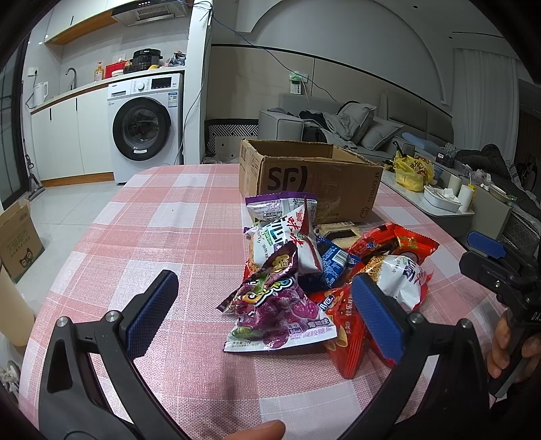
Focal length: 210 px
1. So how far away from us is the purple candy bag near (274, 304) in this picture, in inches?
About 6.3 inches
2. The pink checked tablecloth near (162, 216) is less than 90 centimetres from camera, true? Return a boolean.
True
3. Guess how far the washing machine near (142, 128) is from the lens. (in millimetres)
About 1553 millimetres
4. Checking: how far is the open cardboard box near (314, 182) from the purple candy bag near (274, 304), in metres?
About 0.239 metres
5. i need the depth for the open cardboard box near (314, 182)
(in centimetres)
About 35.0 centimetres
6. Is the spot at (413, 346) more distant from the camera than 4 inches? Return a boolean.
False
